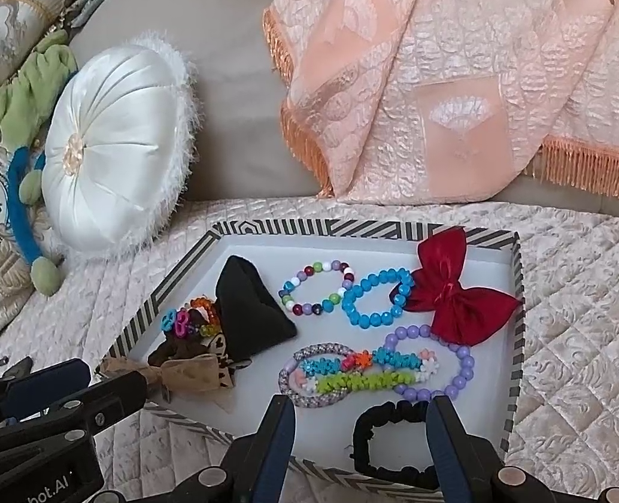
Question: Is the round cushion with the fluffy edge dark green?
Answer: No, the round cushion with the fluffy edge is white.

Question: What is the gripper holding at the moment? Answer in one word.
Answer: Nothing

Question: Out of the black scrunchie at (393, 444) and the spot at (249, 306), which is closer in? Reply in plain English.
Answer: Of the black scrunchie at (393, 444) and the spot at (249, 306), nearest the camera position is the black scrunchie.

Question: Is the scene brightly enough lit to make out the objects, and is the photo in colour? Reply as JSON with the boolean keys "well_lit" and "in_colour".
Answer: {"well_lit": true, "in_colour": true}

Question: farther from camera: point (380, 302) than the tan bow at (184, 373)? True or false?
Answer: true

